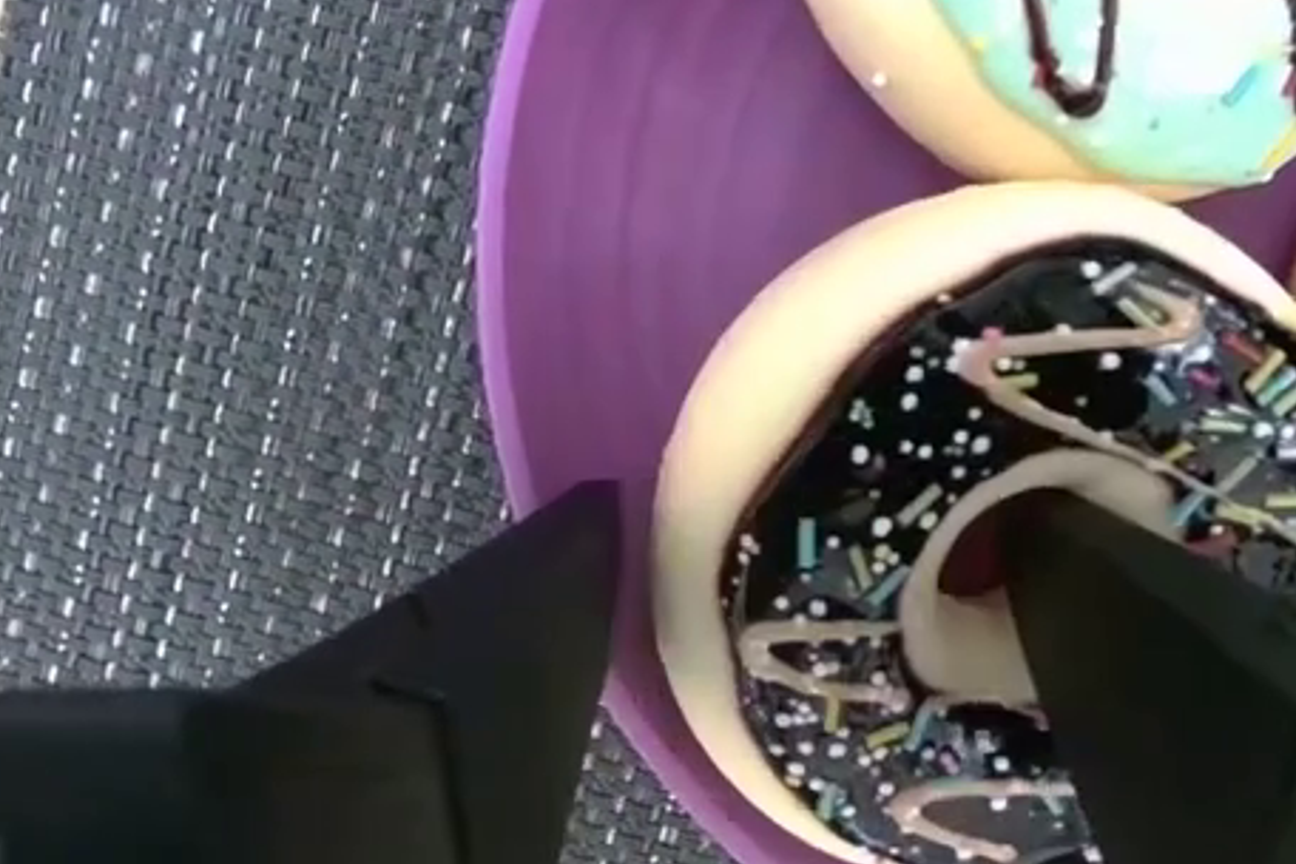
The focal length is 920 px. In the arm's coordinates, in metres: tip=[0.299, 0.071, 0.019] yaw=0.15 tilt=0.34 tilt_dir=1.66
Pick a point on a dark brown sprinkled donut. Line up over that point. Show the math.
Dark brown sprinkled donut: at (800, 456)
Spot straight below the gripper: (819, 525)
Gap right in the picture ≈ -0.004 m
Gap up in the picture ≈ 0.011 m
Picture right, in the arm's axes = (cos(yaw), sin(yaw)) = (cos(0.15), sin(0.15)) = (0.989, 0.149)
Picture up, in the arm's axes = (-sin(yaw), cos(yaw)) = (-0.149, 0.989)
Move = gap right × picture right + gap up × picture up = -0.004 × (0.989, 0.149) + 0.011 × (-0.149, 0.989) = (-0.006, 0.010) m
Goal = tip + move = (0.299, 0.071) + (-0.006, 0.010) = (0.293, 0.081) m
Length of the move = √((-0.006)² + 0.010²) = 0.012 m
Already lined up (within 0.02 m)? 0.012 < 0.02, so yes
